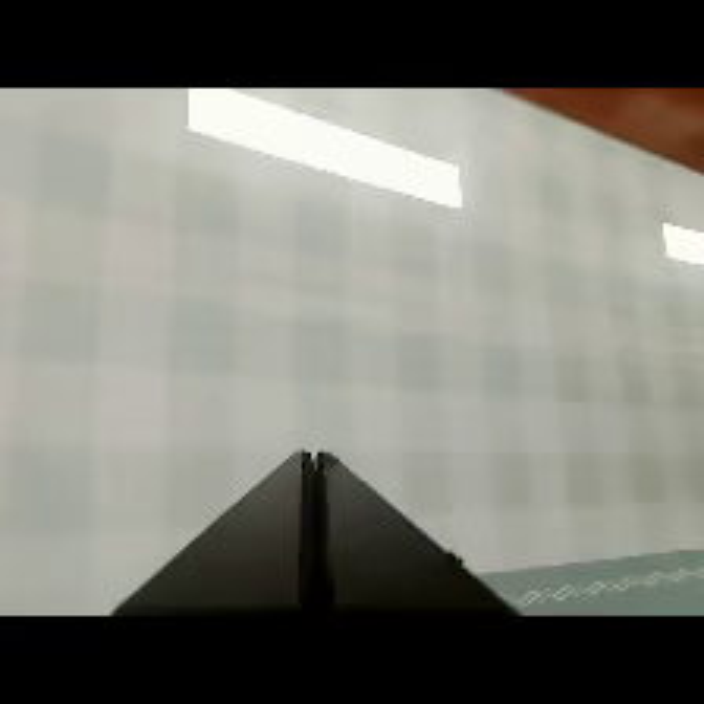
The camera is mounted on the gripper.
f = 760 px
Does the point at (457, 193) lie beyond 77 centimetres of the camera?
No
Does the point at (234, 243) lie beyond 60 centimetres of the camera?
No
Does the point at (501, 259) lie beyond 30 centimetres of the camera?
Yes
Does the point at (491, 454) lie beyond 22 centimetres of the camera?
Yes
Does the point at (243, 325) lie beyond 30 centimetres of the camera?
Yes
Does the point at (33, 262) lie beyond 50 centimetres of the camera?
No
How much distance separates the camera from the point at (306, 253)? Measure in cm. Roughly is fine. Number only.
49
